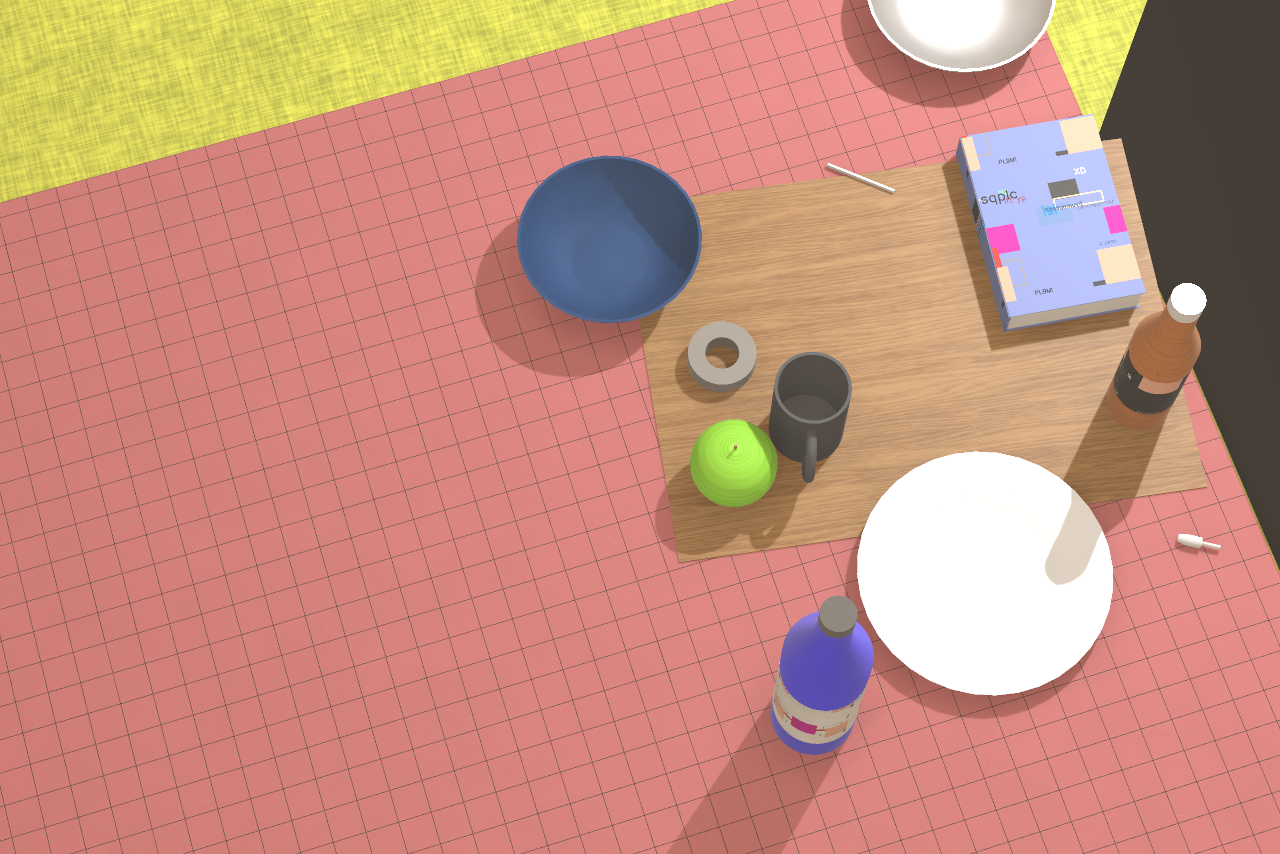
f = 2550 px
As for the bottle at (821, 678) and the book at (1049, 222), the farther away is the book.
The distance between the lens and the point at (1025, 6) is 2.5 m.
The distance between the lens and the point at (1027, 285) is 2.4 m.
